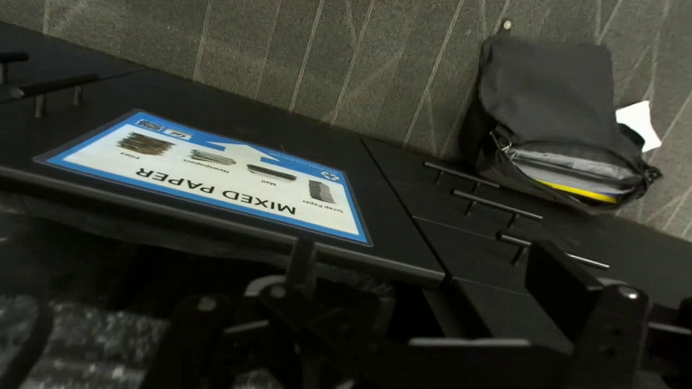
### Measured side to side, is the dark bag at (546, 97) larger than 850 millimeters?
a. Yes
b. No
b. No

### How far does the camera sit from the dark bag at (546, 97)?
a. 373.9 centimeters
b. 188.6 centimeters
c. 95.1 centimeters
c. 95.1 centimeters

